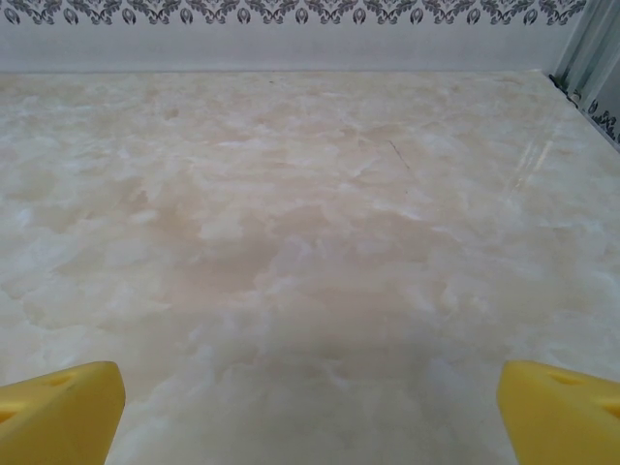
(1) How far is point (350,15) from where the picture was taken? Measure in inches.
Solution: 15.4
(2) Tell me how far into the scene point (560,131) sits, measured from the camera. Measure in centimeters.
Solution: 32.3
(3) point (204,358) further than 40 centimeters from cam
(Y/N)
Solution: N
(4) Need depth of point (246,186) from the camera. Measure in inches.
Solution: 10.7
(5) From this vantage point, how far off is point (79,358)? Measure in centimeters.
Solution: 18.4
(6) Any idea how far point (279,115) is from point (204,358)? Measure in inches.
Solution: 8.9
